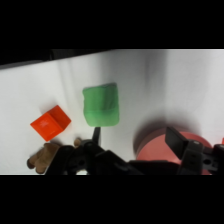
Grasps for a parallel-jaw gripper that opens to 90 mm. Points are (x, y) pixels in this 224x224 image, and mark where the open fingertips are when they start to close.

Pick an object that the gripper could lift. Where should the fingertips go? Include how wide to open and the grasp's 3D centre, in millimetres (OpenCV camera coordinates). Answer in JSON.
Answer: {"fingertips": [[83, 104], [121, 107]], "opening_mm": 90, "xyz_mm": [-23, -18, 283]}

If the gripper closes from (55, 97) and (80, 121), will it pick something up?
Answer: No

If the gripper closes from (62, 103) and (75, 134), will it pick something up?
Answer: No

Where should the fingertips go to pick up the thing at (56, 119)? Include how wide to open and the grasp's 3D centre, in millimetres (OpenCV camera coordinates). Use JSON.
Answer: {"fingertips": [[40, 111], [63, 133]], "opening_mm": 76, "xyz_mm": [-147, 23, 299]}

